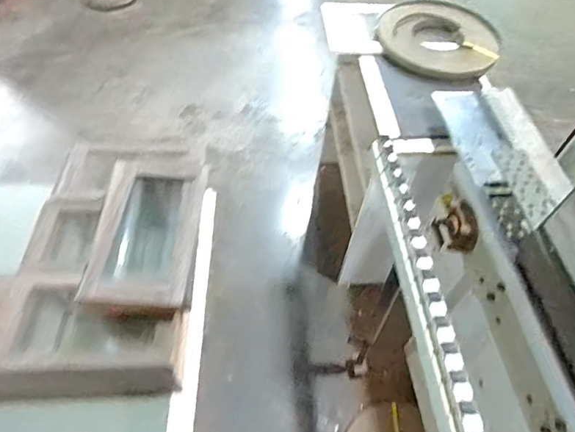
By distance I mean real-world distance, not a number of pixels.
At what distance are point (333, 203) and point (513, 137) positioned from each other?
38.45 inches

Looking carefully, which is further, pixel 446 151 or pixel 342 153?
pixel 342 153

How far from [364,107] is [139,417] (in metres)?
1.283

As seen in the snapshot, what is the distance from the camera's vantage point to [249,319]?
5.560 feet

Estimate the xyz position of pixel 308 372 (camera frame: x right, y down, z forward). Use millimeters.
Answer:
(81, 596, 1668)

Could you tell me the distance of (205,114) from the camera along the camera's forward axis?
93.05 inches

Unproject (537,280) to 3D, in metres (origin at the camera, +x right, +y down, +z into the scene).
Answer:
(0.495, 0.126, 0.864)

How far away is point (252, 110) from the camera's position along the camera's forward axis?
2397 mm

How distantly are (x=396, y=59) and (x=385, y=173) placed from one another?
23.21 inches

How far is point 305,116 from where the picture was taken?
2.392m

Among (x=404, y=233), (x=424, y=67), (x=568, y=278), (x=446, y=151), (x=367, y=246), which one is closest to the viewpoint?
(x=568, y=278)

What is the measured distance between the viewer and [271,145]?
2247 mm

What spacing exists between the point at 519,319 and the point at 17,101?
265.3cm

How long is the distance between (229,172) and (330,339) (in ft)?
3.006

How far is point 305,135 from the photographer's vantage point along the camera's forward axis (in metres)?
2.305

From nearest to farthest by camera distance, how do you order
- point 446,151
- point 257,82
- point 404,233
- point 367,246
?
1. point 404,233
2. point 446,151
3. point 367,246
4. point 257,82

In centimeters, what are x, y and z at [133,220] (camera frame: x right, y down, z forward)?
(-48.2, 1.1, 132.9)

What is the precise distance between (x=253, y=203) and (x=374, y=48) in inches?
35.21

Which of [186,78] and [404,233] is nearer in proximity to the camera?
[404,233]

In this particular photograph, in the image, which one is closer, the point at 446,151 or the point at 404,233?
the point at 404,233

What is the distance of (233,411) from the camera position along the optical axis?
59.96 inches

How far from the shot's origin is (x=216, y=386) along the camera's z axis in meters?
1.561

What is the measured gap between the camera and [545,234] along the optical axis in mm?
840
